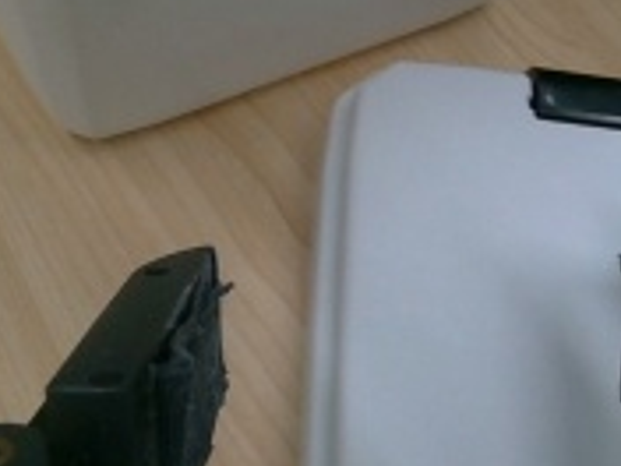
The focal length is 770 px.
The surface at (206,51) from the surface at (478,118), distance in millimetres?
76 mm
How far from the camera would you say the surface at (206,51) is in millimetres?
206 mm
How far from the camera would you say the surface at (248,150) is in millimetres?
229 mm
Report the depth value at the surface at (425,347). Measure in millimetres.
176 mm
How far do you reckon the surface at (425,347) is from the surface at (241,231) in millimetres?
66 mm
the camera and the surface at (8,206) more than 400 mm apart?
nope
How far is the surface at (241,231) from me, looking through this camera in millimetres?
216 mm
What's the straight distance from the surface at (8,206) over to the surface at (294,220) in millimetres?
77 mm
